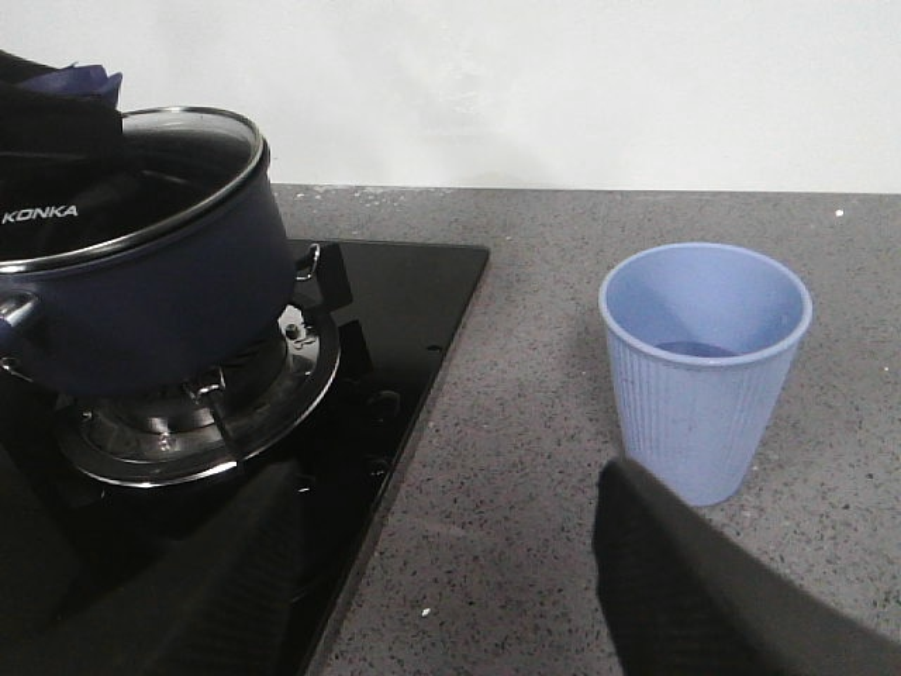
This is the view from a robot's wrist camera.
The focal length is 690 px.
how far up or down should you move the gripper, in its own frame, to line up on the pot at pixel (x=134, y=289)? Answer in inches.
down: 1.0 in
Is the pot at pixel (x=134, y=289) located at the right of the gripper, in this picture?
no
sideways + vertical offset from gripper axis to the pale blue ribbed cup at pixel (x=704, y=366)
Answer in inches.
right: 3.7 in; down: 1.5 in
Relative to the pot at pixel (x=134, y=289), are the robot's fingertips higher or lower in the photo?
lower
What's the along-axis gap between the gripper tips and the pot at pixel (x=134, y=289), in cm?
roughly 19.8 cm
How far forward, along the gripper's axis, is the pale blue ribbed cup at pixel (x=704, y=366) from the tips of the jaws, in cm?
roughly 14.2 cm
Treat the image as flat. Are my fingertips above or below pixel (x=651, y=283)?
below
